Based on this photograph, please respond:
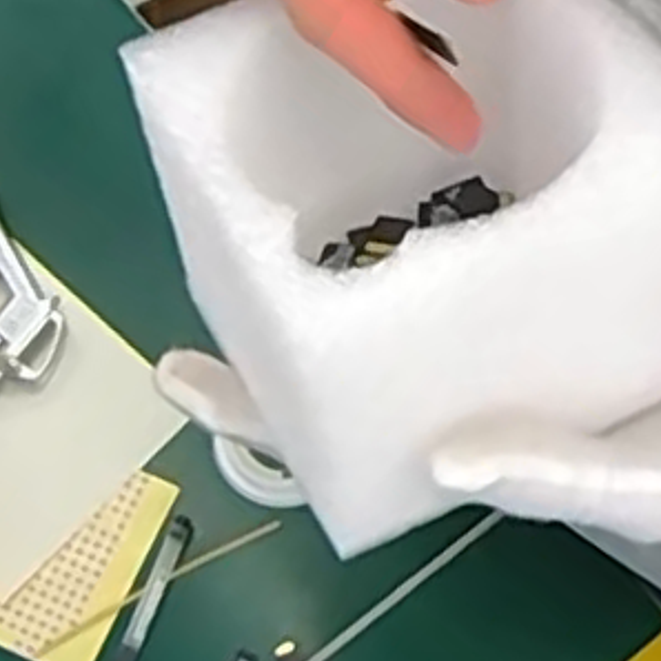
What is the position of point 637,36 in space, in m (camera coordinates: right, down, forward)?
(0.064, -0.061, 0.270)

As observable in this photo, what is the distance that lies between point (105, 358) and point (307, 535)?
14.9 cm

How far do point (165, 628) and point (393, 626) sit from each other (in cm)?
11.8

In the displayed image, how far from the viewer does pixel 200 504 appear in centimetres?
67.1

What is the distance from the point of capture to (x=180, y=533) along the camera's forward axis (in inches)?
26.07

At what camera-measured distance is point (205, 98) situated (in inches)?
10.87

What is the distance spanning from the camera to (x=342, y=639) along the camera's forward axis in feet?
2.123

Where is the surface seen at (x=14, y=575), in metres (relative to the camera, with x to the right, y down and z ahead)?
(-0.166, 0.129, 0.658)

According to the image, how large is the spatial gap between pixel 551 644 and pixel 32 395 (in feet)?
1.005

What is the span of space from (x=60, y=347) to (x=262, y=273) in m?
0.476

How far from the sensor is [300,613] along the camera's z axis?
2.140 ft

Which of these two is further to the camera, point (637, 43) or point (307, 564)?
point (307, 564)

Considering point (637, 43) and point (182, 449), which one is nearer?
point (637, 43)

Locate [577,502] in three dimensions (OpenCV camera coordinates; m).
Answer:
(0.054, 0.038, 0.278)

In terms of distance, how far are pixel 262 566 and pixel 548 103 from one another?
15.88 inches

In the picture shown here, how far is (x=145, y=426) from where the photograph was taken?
685mm

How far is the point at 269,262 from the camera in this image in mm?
244

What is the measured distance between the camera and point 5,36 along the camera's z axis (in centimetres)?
80.3

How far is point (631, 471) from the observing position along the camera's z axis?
282 mm

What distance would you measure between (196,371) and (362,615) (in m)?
0.356
